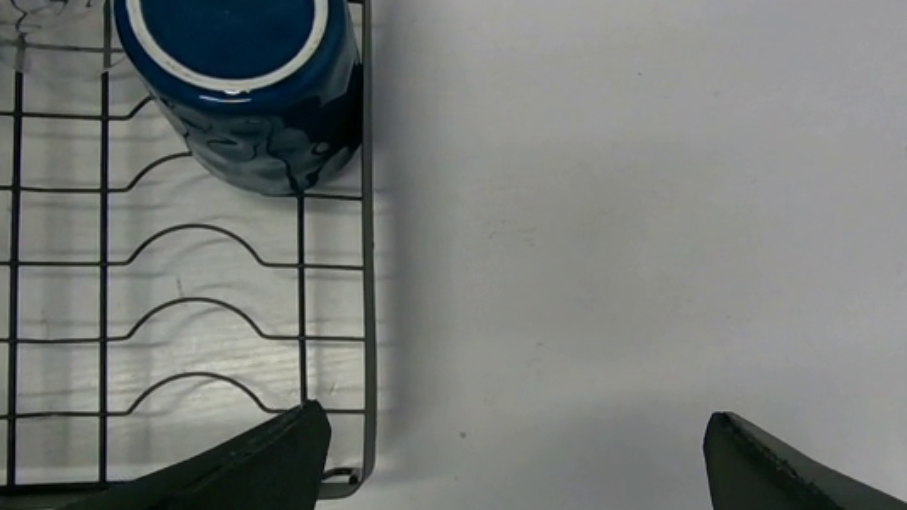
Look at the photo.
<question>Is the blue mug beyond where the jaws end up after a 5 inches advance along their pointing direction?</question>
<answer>Yes.</answer>
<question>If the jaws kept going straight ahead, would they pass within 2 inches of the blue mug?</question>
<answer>No.</answer>
